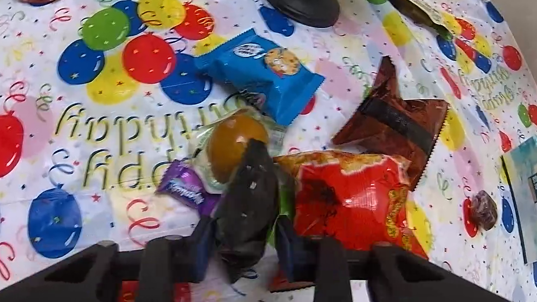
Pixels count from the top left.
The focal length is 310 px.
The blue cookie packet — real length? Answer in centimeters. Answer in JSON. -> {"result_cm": 7.9}
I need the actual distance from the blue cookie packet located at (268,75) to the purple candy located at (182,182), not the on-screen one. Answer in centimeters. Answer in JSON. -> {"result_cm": 9.4}
